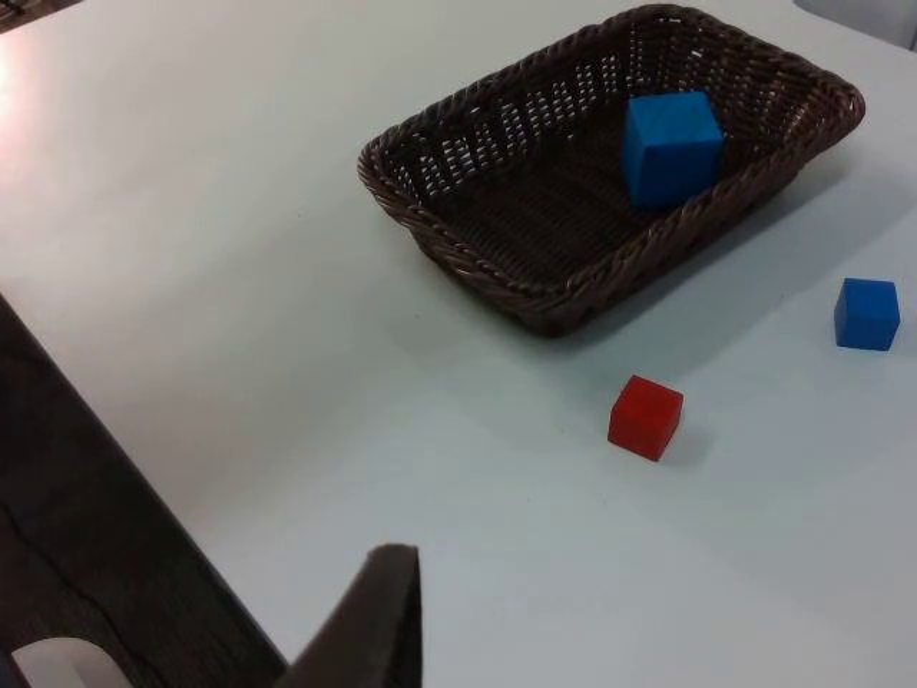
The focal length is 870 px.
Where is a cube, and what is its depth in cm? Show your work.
Location: (671, 145)
Edge pixels: (621, 151), (722, 151)
Size in the image = 722 - 621 = 101 px
Actual size ≈ 6.8 cm
Depth = focal length · actual size / size in the image = 870 · 6.8 / 101 = 58.6 cm
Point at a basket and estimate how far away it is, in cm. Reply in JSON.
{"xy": [473, 214], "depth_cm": 59.9}
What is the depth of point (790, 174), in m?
0.56
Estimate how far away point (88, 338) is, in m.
0.55
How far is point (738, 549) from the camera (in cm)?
43.2
